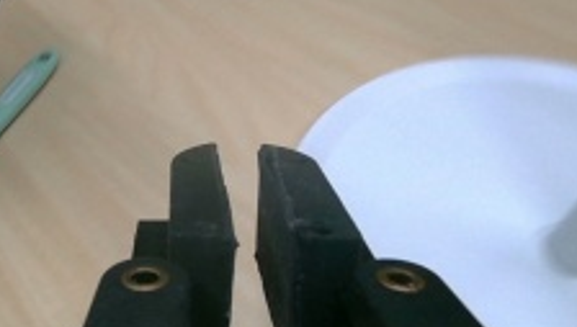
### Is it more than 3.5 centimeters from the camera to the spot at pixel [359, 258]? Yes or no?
yes

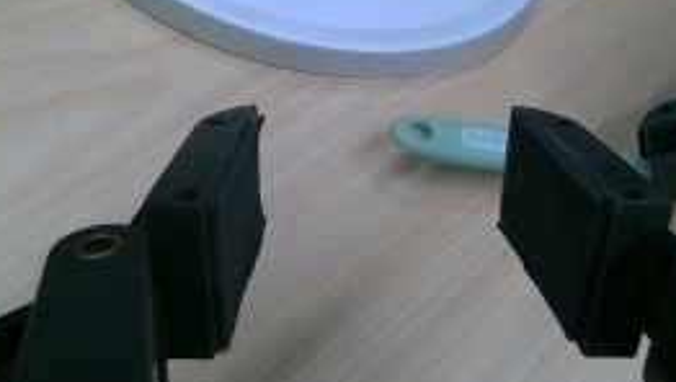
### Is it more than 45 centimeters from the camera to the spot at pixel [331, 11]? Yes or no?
no

